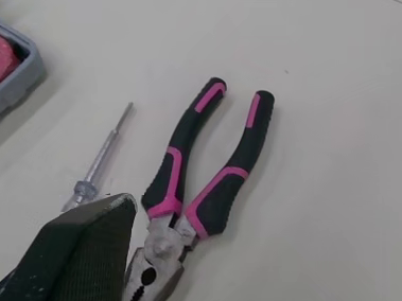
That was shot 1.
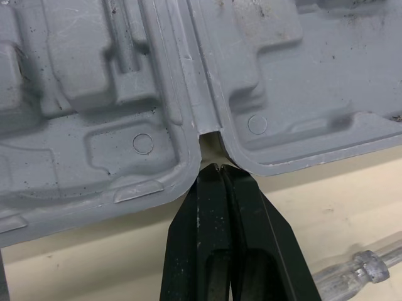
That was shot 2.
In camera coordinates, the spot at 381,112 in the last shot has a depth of 104 millimeters.
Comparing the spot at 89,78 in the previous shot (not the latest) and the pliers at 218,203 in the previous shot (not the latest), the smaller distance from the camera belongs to the pliers at 218,203 in the previous shot (not the latest).
